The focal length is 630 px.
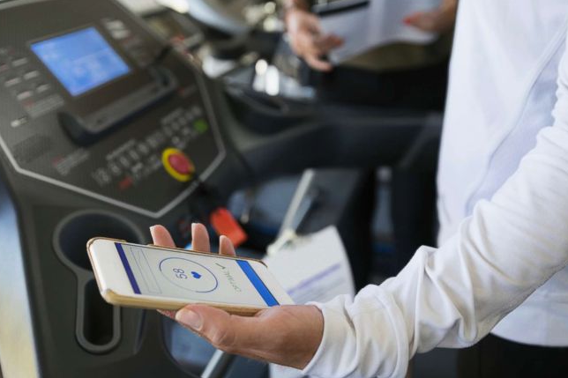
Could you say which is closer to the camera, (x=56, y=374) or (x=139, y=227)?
(x=56, y=374)

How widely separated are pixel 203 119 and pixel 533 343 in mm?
619

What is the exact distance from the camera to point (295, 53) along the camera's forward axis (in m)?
1.56

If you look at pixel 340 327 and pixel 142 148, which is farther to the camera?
pixel 142 148

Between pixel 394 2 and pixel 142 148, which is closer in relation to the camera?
pixel 142 148

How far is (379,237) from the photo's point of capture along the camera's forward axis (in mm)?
2382

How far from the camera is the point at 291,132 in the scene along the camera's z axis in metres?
1.21

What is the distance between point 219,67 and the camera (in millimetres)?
2480

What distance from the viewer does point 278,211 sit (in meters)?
1.54

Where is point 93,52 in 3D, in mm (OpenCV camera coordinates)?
(-312, -223, 1003)

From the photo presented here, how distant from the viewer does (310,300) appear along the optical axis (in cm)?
106

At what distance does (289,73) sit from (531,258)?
4.25 ft

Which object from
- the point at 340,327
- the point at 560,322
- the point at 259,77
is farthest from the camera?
the point at 259,77

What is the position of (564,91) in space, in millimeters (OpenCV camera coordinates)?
(243, -85, 561)

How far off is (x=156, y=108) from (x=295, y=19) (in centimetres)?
52

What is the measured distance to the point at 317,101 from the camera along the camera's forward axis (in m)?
1.38

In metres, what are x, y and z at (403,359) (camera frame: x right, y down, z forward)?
(0.10, 0.15, 0.56)

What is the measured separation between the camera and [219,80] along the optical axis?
48.2 inches

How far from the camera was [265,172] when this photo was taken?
1.15 meters

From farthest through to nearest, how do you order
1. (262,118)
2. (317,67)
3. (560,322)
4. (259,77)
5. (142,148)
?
1. (259,77)
2. (317,67)
3. (262,118)
4. (142,148)
5. (560,322)

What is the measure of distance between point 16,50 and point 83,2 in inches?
8.6

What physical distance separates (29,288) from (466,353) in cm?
55

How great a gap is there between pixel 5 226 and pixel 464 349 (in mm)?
603
